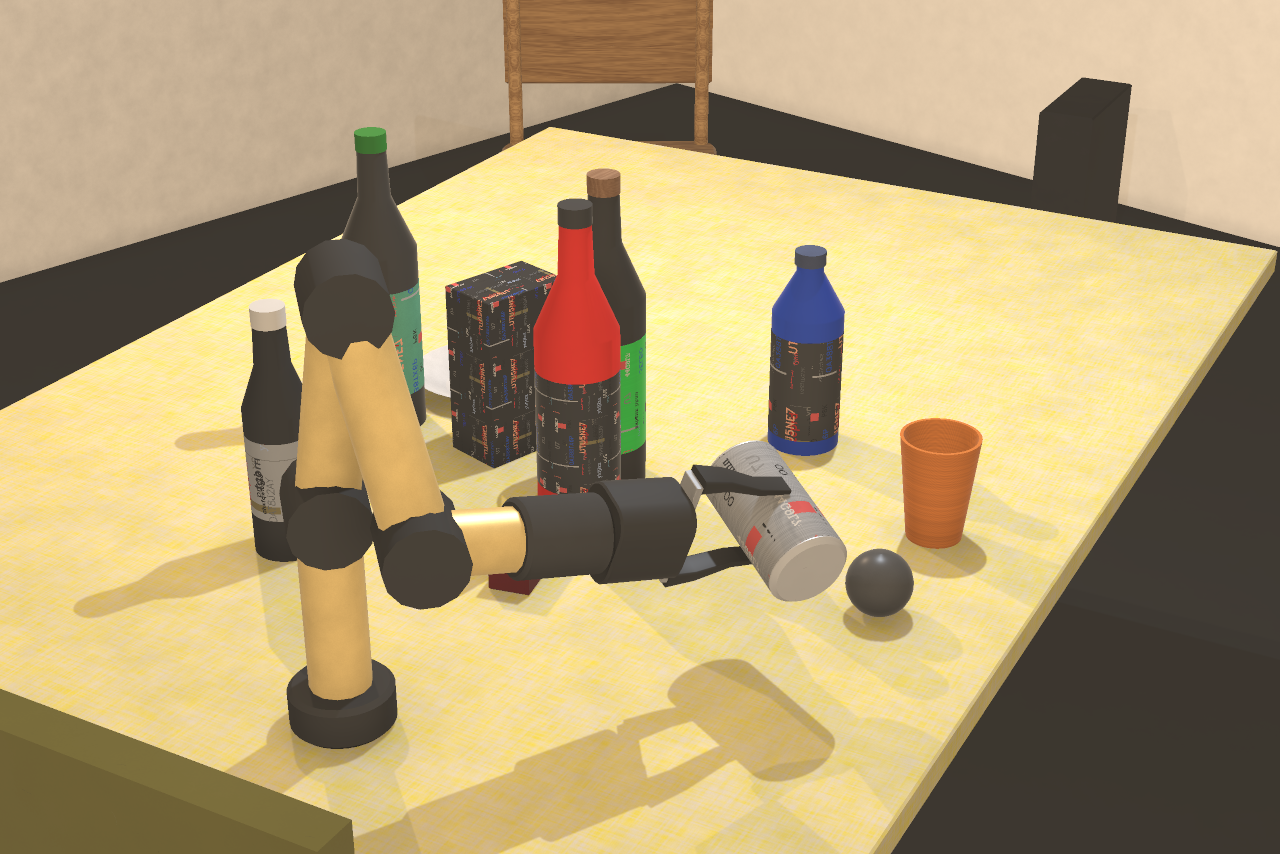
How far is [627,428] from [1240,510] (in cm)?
204.0

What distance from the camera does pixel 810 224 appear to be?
2416 millimetres

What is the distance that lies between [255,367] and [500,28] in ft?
12.700

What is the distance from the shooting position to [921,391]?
1971mm

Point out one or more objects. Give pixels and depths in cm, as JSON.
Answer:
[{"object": "cup", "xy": [938, 479], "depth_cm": 164.0}, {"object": "ball", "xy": [879, 582], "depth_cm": 154.4}]

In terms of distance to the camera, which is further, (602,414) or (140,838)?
(602,414)

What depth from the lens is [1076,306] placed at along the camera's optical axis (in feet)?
7.138

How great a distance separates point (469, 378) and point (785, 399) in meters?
0.304

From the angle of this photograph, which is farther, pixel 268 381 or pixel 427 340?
pixel 427 340

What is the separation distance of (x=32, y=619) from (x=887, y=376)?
2.974 feet

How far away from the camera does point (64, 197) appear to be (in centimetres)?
448.7

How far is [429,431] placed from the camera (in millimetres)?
1887

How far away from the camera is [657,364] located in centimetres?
203.1

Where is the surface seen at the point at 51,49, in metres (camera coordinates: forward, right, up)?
(4.342, -1.353, 0.868)

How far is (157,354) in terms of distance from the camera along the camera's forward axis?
2.054 m

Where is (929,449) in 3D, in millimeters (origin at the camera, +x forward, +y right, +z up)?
(1696, 260, -20)

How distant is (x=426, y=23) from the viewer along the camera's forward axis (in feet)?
16.788

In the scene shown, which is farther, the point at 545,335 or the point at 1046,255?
the point at 1046,255
